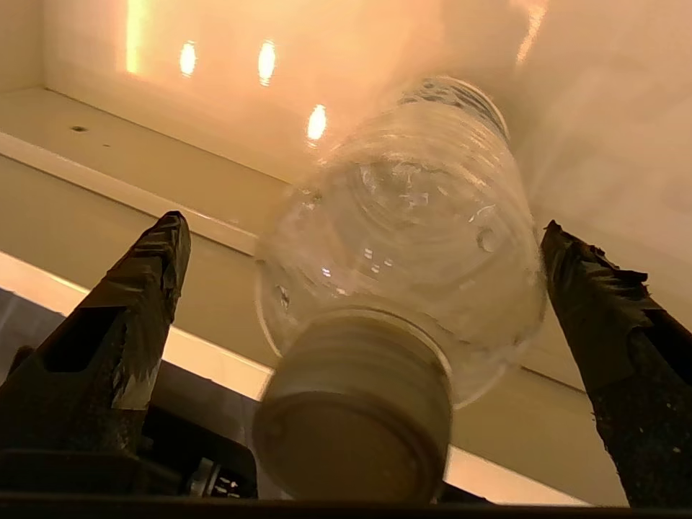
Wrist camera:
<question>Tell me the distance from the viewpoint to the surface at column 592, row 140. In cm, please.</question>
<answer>about 22.3 cm</answer>
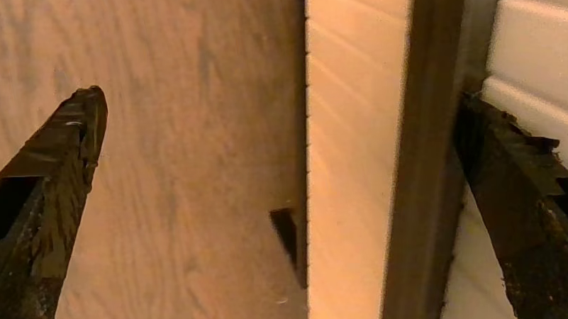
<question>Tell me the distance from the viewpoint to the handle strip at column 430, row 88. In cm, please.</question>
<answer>about 14.2 cm</answer>
